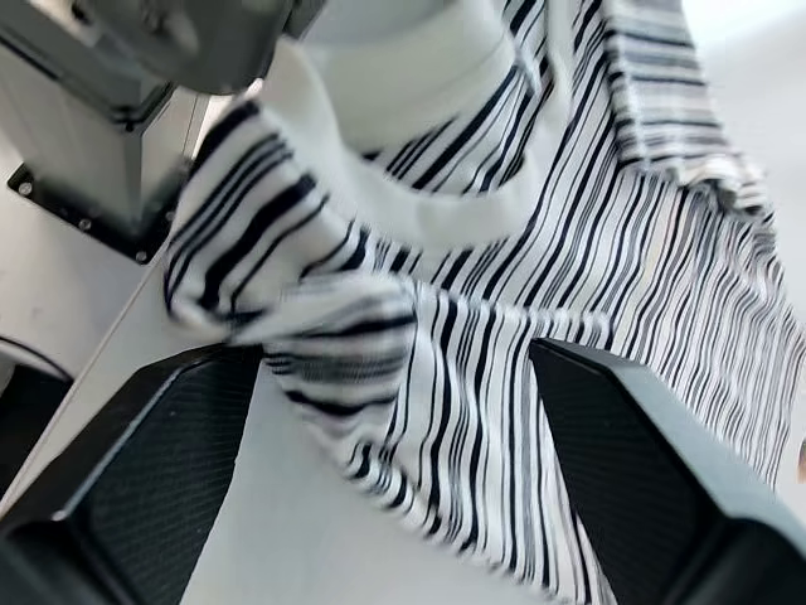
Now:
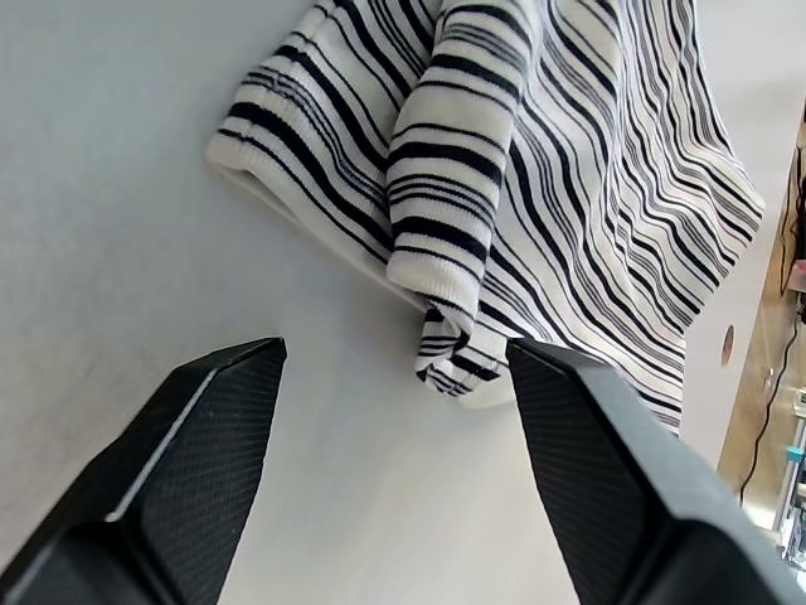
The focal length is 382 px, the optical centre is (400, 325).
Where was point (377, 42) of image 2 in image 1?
moved
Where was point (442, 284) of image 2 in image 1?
moved
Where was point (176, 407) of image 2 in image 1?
on the gripper
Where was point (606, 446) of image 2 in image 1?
on the gripper
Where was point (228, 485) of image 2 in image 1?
on the gripper
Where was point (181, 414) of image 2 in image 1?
on the gripper
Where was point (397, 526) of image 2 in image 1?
out of view
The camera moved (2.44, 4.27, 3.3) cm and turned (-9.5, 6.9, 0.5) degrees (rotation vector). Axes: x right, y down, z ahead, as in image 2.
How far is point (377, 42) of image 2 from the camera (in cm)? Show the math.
In image 1: it moved, so can't triangulate
Estimated depth ≈ 10.0 cm
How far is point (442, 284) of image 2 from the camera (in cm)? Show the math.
In image 1: it moved, so can't triangulate
Estimated depth ≈ 9.8 cm
